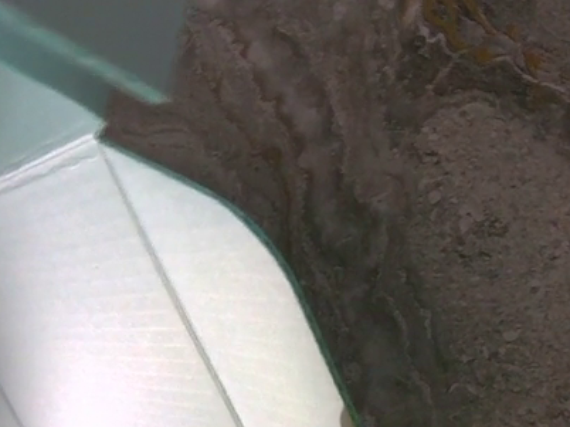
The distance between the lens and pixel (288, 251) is 19.0 cm.
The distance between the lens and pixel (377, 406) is 15.7 cm.
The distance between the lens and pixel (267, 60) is 21.8 cm.
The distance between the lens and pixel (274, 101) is 21.1 cm.
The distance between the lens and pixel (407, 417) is 15.1 cm.
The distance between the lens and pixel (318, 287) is 17.9 cm.
